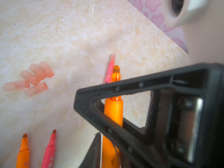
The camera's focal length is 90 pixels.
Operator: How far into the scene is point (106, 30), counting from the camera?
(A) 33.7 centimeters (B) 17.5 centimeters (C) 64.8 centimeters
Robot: A
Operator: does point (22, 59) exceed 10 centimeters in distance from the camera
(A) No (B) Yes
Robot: B
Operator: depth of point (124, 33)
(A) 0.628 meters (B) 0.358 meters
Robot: B
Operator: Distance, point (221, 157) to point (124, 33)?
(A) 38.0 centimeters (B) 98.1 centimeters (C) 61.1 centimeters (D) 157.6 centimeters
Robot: A
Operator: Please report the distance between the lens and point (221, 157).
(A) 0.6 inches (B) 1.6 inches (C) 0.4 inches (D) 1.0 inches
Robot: B
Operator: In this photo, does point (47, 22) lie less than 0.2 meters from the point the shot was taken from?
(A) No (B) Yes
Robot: A
